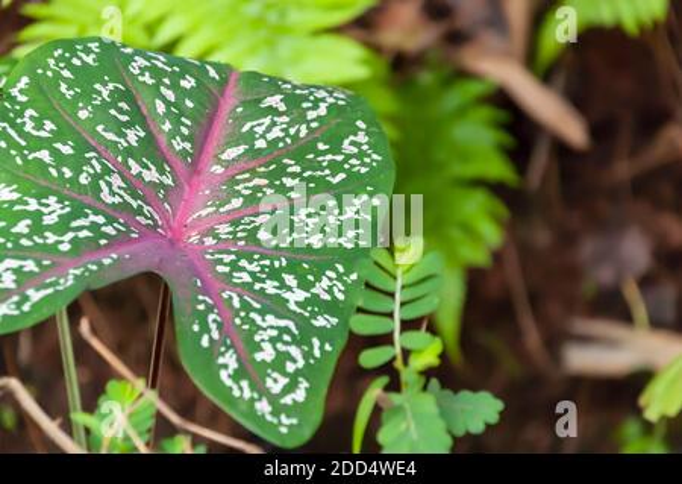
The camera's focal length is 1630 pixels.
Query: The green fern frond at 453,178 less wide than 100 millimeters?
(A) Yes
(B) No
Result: A
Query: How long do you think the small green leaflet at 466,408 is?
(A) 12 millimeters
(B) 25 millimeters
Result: B
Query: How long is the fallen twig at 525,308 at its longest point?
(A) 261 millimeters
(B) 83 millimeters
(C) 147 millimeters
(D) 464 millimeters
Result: B
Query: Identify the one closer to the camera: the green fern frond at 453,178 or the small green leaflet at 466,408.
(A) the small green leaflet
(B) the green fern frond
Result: A
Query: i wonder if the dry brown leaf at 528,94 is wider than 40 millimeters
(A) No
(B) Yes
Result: A
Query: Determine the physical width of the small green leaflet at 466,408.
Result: 15 millimeters.
